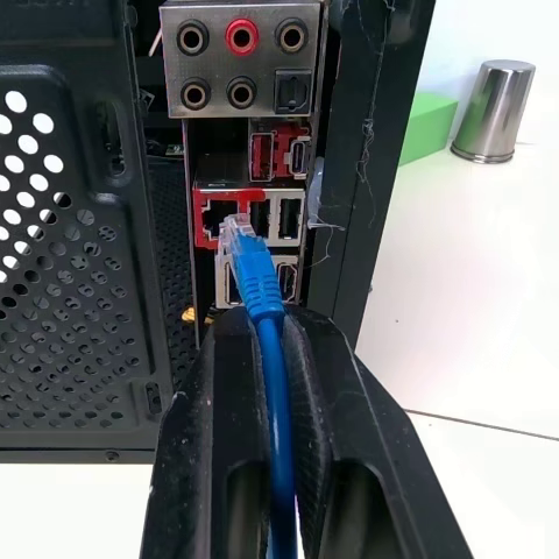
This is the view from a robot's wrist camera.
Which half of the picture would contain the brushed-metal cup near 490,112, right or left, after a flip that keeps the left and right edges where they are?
right

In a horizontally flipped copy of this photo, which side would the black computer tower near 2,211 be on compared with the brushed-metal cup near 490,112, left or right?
right

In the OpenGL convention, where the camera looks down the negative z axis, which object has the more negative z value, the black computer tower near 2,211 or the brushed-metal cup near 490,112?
the brushed-metal cup

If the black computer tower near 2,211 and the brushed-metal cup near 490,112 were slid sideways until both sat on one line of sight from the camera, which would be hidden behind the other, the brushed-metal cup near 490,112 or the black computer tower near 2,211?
the brushed-metal cup

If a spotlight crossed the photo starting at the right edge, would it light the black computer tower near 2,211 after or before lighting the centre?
after

